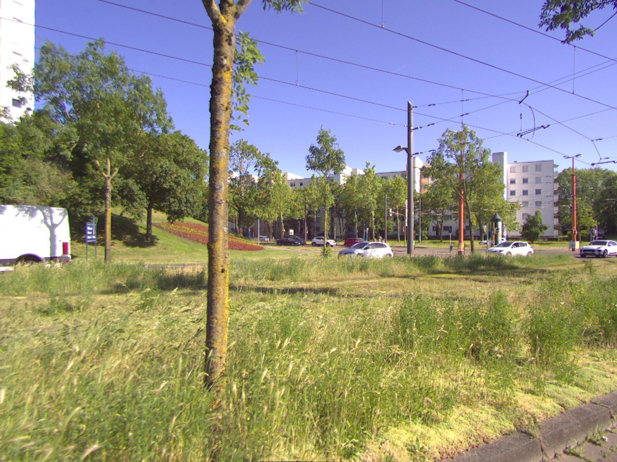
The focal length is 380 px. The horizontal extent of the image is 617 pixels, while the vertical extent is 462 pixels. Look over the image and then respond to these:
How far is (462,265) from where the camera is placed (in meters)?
15.8

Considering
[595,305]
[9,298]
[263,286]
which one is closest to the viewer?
[595,305]

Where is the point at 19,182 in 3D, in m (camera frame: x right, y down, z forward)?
(-20.07, -3.26, 25.60)

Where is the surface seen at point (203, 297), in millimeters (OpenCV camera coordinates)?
(-2085, 1258, 7443)

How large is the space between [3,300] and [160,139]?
342 inches

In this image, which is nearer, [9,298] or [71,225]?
[9,298]

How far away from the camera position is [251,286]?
9.00 meters

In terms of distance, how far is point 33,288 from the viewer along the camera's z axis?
26.4ft

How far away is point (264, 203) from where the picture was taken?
153 ft

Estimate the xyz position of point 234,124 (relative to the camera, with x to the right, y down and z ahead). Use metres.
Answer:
(-0.52, -0.71, 2.63)

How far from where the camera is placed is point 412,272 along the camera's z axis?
1285cm

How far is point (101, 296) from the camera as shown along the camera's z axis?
286 inches

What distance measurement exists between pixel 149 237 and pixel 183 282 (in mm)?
19925

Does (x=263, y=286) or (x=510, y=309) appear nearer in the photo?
(x=510, y=309)

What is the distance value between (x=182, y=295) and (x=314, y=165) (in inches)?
421

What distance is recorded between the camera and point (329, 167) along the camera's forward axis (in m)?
17.4

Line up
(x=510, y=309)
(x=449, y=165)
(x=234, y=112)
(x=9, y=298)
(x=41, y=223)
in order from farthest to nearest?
(x=449, y=165)
(x=41, y=223)
(x=9, y=298)
(x=510, y=309)
(x=234, y=112)

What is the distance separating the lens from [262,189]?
42651 millimetres

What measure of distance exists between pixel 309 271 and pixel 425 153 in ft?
48.2

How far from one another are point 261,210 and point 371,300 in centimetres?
3544

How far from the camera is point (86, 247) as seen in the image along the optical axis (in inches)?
554

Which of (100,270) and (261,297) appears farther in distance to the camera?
(100,270)

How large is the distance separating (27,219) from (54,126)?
4.09 m
